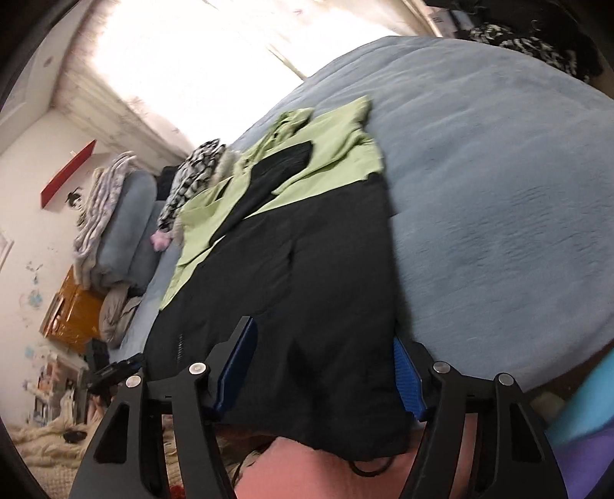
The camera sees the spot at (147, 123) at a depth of 63.0 inches.
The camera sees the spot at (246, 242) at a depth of 17.4 inches.
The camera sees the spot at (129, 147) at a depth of 64.3 inches.
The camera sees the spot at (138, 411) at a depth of 1.8 inches.
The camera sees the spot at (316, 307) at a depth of 10.1 inches.
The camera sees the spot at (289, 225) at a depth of 15.1 inches.
